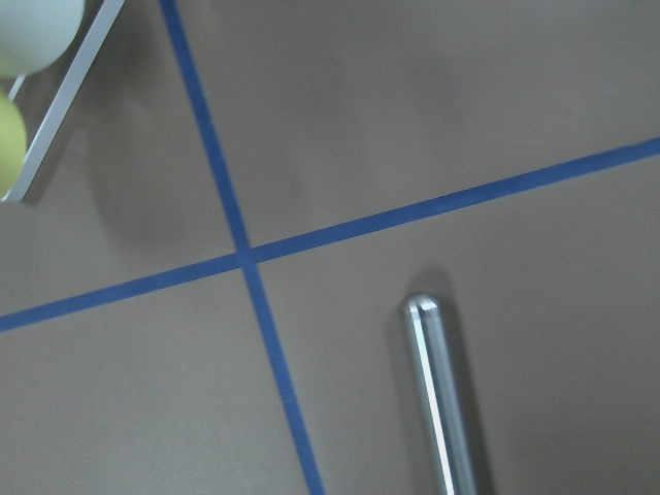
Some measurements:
pixel (165,429) distance from lens	0.308 m
depth reading for pixel (349,345)	0.294 m
distance from camera to pixel (514,408)	0.291 m
